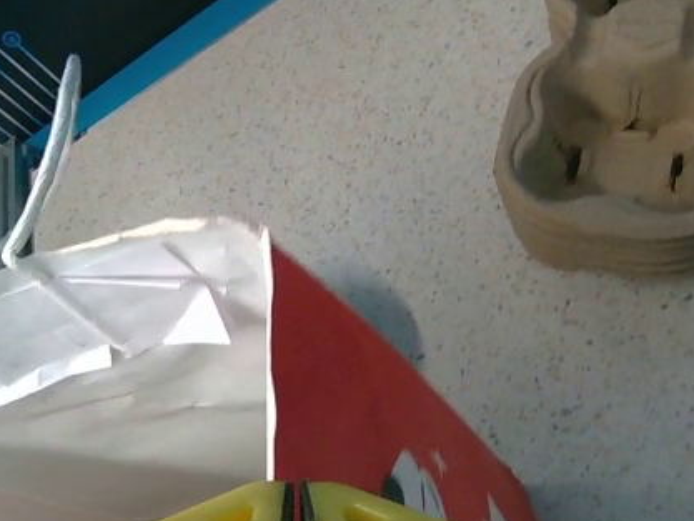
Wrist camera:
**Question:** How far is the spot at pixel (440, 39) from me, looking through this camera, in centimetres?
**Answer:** Depth: 50 centimetres.

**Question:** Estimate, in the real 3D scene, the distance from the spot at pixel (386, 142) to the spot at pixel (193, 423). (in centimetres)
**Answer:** They're about 29 centimetres apart.

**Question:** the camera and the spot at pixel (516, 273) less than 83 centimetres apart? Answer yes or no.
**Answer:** Yes.

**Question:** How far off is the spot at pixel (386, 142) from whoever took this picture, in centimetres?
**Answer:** About 48 centimetres from the camera.

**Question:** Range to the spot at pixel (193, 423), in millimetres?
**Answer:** It's 248 millimetres away.

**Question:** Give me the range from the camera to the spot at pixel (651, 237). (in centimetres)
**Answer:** It's 28 centimetres away.

